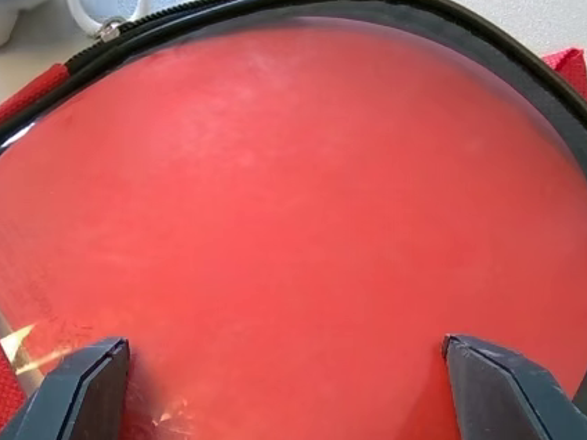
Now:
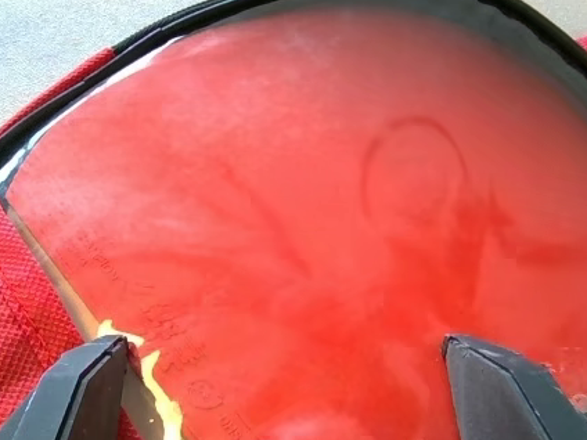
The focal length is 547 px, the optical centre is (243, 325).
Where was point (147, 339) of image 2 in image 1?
hidden
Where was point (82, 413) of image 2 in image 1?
on the gripper
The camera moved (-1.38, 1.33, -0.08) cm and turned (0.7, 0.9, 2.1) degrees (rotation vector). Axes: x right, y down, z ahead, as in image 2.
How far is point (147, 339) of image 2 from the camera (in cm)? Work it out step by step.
Match in image 1: hidden, so can't triangulate
Estimated depth ≈ 11.4 cm
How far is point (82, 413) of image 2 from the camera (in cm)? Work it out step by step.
Match in image 1: it moves with the camera, so can't triangulate
Estimated depth ≈ 8.7 cm
